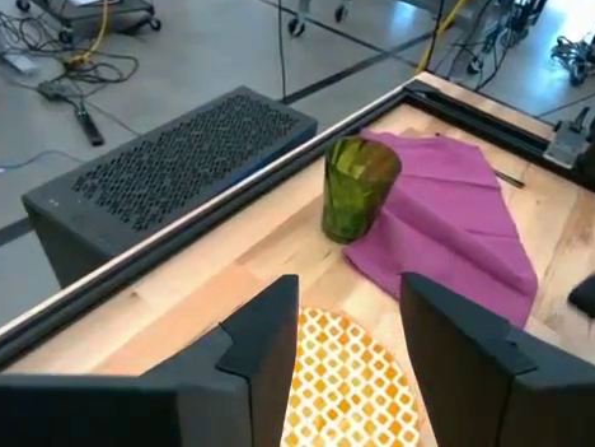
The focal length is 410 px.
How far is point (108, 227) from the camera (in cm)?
67.6
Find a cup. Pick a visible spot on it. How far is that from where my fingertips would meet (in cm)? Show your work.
Where the fingertips would meet: pixel (354, 294), depth ~ 11.0 cm
Cup: pixel (359, 189), depth ~ 46.2 cm
Ahead = object depth - fingertip depth = 46.2 - 11.0 = 35.2 cm
Right of the fingertips ~ 3.8 cm
Down from the fingertips ~ -5.6 cm
Total distance = sqrt(ahead**2 + right**2 + down**2) = sqrt(35.2**2 + 3.8**2 + (-5.6)**2) = 35.8 cm
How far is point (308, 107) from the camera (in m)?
2.246
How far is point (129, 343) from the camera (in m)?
0.394
